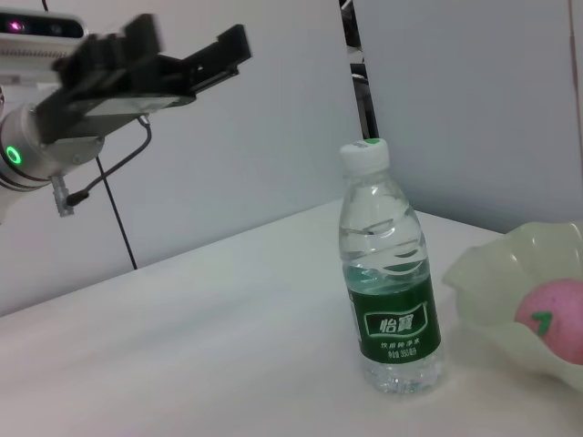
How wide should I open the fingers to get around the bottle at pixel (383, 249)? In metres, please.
Roughly 0.058 metres.

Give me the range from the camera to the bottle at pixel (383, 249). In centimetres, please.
Depth: 36.4 centimetres.

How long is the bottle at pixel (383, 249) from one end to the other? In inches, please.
Roughly 7.0 inches.

